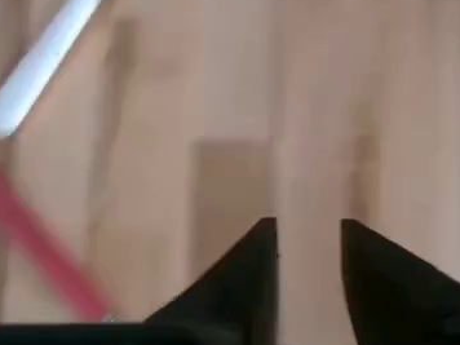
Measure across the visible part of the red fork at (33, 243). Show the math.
Physical span ≈ 1.5 cm
Opposite edges: (23, 252), (48, 232)
Apparent span = √((48 - 23)² + (252 - 232)²) = 32 px
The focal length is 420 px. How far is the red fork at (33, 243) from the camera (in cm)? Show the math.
Depth = focal length · physical span / apparent span = 420 · 1.5 / 32 = 19.7 cm
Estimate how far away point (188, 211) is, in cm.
20.0
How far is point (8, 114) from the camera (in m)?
0.202
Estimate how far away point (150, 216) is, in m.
0.200
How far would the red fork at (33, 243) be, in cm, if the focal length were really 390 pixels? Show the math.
Depth = focal length · physical span / apparent span = 390 · 1.5 / 32 = 18.3 cm
